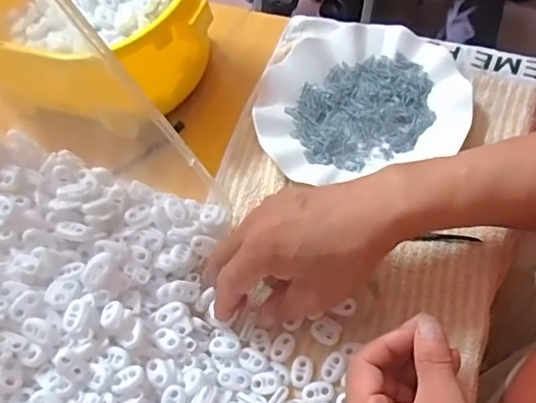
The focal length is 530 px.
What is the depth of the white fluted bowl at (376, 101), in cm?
48.7
